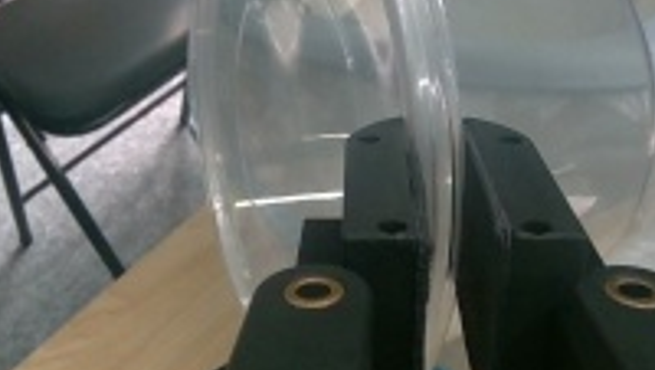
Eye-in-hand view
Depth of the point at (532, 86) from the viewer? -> It's 20.4 centimetres away.
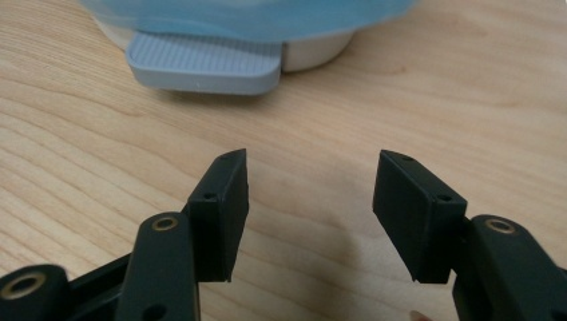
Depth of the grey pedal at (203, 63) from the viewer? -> It's 12.2 centimetres away.
